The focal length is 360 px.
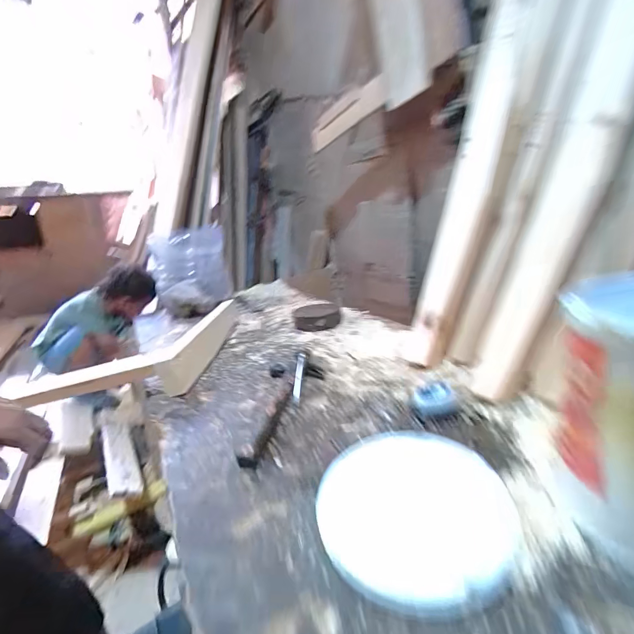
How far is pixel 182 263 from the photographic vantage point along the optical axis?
3.955 ft

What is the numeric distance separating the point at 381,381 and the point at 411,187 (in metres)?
0.79

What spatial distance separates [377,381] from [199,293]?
2.559 ft

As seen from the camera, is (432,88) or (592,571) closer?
(592,571)

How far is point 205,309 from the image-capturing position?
3.967ft

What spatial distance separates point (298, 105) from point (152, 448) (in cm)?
157.5

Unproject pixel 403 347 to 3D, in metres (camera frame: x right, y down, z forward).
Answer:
(0.179, 0.063, 0.752)

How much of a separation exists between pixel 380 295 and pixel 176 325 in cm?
76.6

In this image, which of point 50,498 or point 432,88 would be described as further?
point 50,498

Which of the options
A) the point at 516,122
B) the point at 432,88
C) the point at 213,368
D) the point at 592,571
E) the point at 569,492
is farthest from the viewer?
the point at 432,88

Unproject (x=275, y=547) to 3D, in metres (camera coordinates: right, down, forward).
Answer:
(-0.037, 0.209, 0.330)

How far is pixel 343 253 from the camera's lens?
1776 mm

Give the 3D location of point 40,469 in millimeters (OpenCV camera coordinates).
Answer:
(-859, 475, 1131)

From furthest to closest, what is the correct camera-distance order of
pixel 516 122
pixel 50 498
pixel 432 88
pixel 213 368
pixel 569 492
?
pixel 50 498 → pixel 432 88 → pixel 213 368 → pixel 516 122 → pixel 569 492

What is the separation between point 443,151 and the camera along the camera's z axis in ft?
3.60

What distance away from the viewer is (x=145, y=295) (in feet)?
4.76

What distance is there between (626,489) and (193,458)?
0.45 m

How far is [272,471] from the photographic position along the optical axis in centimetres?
43.3

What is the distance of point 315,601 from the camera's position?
0.909ft

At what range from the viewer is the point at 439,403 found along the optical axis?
18.86 inches

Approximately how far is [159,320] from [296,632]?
45.61 inches

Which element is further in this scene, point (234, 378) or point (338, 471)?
point (234, 378)

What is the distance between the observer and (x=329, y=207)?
166.9 cm
